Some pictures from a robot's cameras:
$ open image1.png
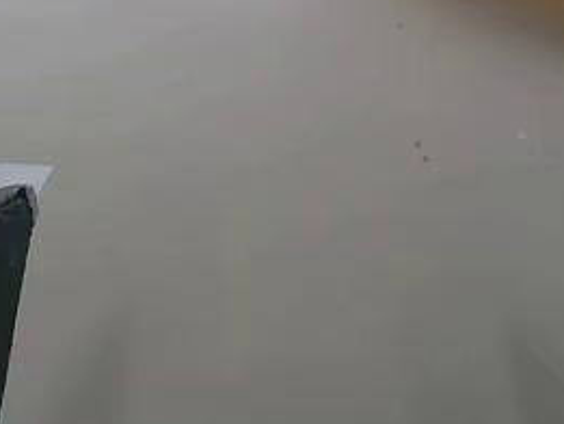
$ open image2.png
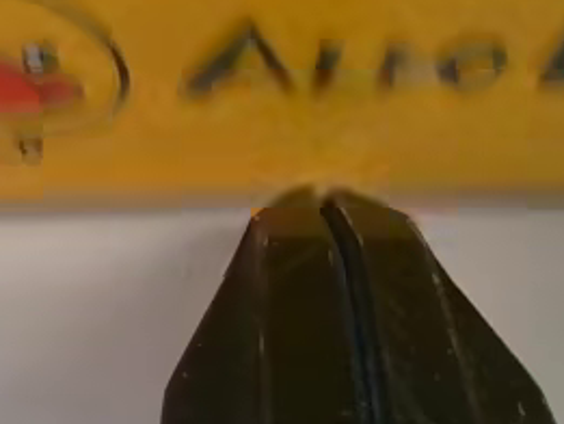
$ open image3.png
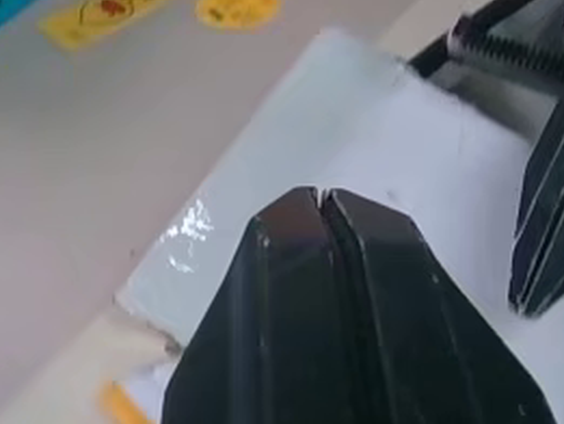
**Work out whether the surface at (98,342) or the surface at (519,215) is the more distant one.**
the surface at (98,342)

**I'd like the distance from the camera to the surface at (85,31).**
45.0cm

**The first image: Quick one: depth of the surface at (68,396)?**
15.2cm

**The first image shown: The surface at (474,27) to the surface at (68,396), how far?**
16.1cm

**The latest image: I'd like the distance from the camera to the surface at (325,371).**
6.4cm

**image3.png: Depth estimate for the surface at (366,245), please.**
7.8cm

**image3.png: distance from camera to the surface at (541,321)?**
23.4cm

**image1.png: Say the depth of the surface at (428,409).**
15.2cm

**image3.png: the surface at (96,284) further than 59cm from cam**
no

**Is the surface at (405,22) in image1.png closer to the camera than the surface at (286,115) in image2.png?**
no

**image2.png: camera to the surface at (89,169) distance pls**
9.1cm

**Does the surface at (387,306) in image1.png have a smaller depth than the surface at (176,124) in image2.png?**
no

